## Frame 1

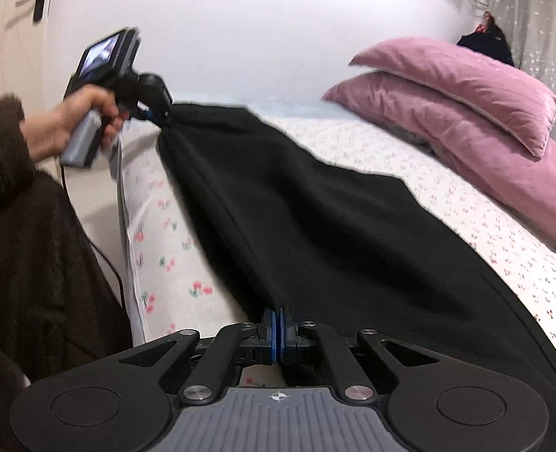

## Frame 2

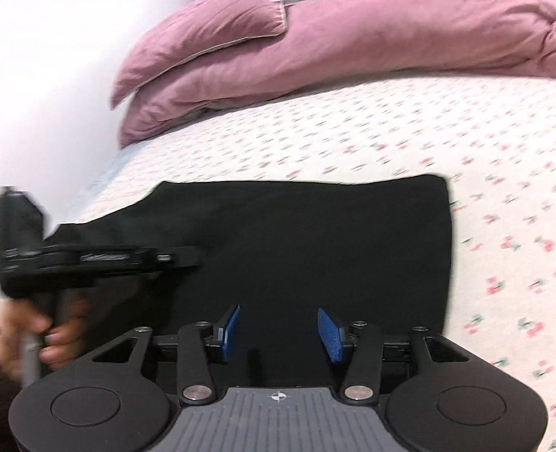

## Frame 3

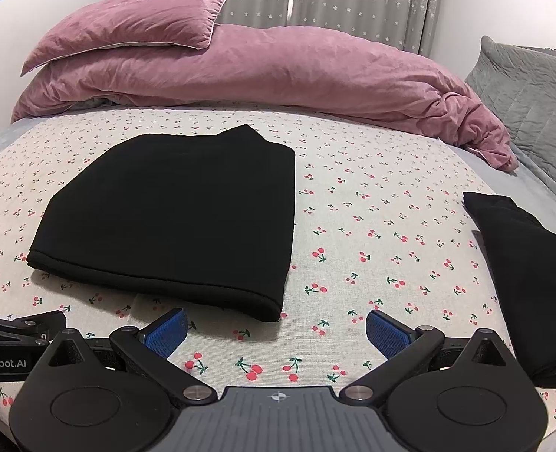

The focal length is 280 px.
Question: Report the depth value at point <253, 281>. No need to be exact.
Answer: 0.18m

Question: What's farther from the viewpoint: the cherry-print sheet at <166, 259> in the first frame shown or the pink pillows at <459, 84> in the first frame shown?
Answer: the pink pillows

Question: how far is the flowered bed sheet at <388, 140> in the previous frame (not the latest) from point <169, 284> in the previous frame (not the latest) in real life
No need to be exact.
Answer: 0.31m

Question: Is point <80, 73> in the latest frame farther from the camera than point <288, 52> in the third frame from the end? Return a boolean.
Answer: false

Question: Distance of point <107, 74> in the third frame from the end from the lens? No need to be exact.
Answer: 0.24m

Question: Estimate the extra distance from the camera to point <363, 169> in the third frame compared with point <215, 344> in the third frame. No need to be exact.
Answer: 0.26m

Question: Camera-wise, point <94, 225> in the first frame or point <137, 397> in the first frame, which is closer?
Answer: point <137, 397> in the first frame

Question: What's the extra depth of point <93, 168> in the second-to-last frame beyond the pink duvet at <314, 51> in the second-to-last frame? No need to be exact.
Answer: 0.77m

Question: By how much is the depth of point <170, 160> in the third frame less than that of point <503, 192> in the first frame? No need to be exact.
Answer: 0.17m

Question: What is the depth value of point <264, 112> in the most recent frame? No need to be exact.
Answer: 0.63m

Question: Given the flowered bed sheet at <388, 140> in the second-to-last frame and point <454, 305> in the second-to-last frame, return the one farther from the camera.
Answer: the flowered bed sheet at <388, 140> in the second-to-last frame

